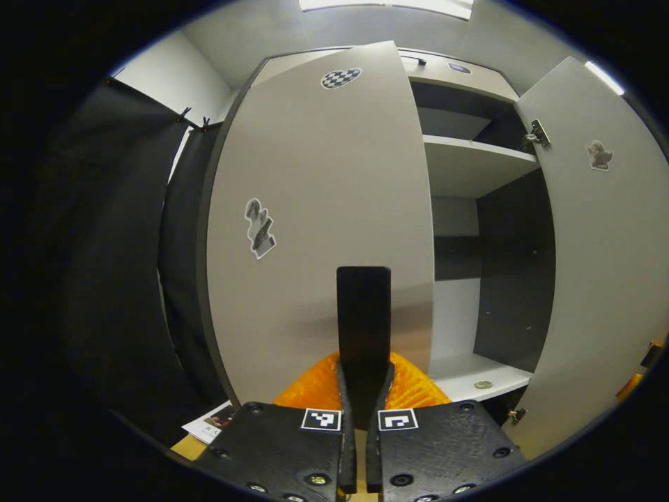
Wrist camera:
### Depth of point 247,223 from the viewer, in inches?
8.6 in

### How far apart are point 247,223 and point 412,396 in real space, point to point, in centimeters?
21.6 cm

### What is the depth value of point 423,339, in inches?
7.5 in

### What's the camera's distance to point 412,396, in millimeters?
76 mm

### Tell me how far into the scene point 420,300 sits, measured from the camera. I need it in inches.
7.7 in

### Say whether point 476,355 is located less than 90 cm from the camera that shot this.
Yes

